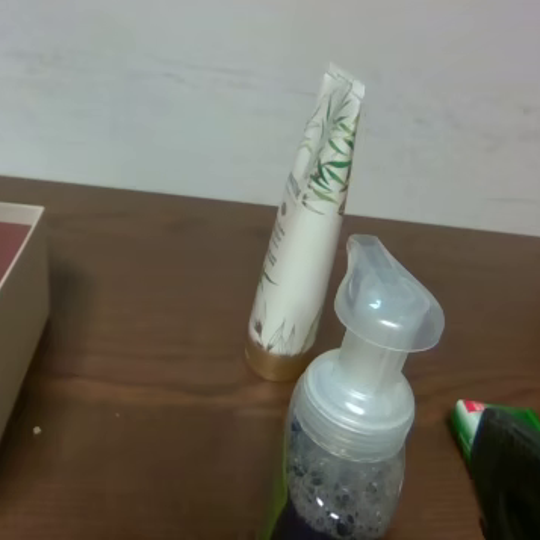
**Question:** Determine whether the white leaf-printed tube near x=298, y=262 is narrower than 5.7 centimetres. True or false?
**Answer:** true

